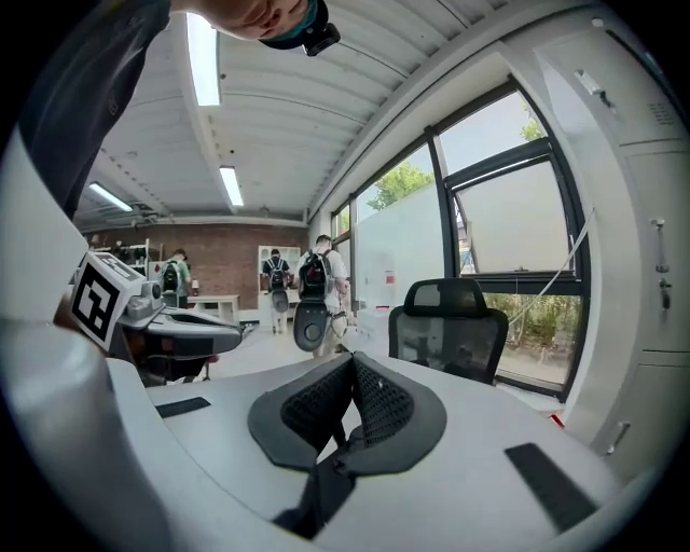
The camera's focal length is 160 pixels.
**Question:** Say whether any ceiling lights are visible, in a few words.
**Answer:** Yes, ceiling lights are visible.

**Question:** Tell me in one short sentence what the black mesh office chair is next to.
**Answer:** The black mesh office chair is next to the windows.

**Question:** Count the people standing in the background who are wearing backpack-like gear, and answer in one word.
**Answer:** Three

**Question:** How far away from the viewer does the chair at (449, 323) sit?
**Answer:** about 60 cm

